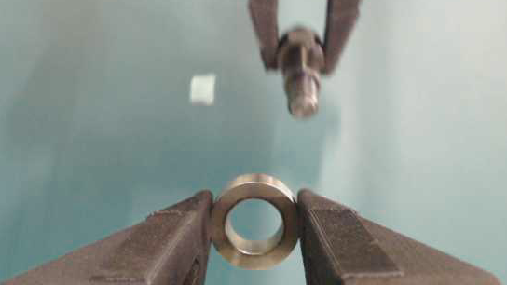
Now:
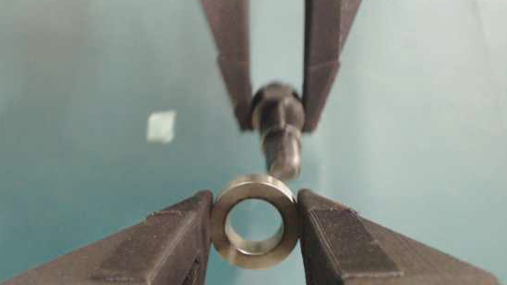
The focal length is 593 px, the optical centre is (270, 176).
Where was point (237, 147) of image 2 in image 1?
[273, 109]
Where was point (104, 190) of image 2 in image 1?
[149, 145]
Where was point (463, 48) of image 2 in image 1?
[492, 23]
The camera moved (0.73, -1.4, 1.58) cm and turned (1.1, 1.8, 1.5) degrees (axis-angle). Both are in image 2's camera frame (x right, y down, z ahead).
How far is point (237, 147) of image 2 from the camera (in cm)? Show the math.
In image 1: (273, 109)
Lens distortion: small
Corrected for the turn = (273, 109) rotated by (-1.1, -1.8, -1.5) degrees = (253, 121)
Disparity in y = 121 - 147 = -26 px
Pixels from centre = 121 - 176 = -55 px
Depth = (focal length * move down - pixels from centre * move ahead) / disparity = (593 * (-1.4) - (-55) * 1.58) / (-26) = (-830.2 - (-86.9)) / (-26) = -743.3 / (-26) = 28.6 cm
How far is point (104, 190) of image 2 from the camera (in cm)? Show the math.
In image 1: (149, 145)
Lens distortion: small
Corrected for the turn = (149, 145) rotated by (-1.1, -1.8, -1.5) degrees = (129, 160)
Disparity in y = 160 - 190 = -30 px
Pixels from centre = 160 - 176 = -16 px
Depth = (focal length * move down - pixels from centre * move ahead) / disparity = (593 * (-1.4) - (-16) * 1.58) / (-30) = (-830.2 - (-25.28)) / (-30) = -804.92 / (-30) = 26.8 cm
